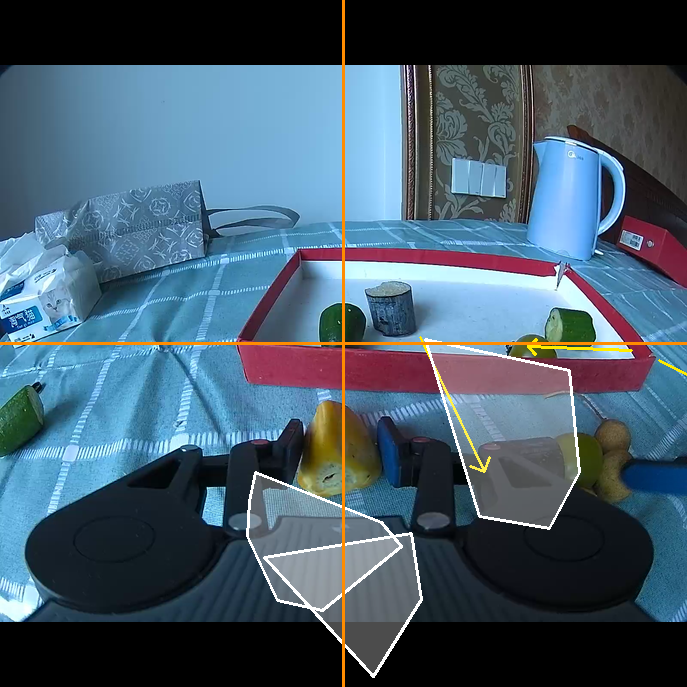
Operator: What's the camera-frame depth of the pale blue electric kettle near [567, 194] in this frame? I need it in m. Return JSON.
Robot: {"estimate_m": 0.432}
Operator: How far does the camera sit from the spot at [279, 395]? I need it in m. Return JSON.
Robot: {"estimate_m": 0.200}
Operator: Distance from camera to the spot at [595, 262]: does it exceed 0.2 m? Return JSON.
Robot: {"estimate": true}
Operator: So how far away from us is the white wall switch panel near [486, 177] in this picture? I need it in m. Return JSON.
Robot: {"estimate_m": 0.668}
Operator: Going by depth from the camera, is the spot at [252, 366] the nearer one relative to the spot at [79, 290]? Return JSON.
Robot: {"estimate": true}
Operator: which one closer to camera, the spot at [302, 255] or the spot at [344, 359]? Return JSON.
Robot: {"estimate": "spot at [344, 359]"}
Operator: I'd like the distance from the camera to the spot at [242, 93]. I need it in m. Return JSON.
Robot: {"estimate_m": 0.502}
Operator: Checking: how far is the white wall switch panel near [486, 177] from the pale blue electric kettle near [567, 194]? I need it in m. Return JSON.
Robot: {"estimate_m": 0.283}
